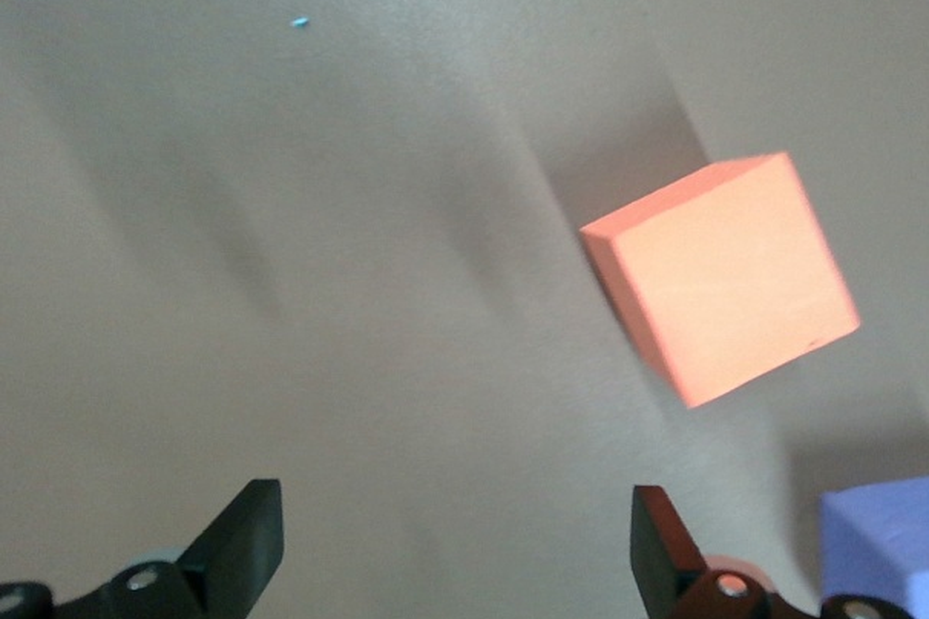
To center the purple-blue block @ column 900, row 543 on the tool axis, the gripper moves 162 millimeters right and 37 millimeters down.
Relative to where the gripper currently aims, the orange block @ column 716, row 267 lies 82 millimeters right and 67 millimeters up.
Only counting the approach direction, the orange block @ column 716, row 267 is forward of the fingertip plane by 34 millimeters.
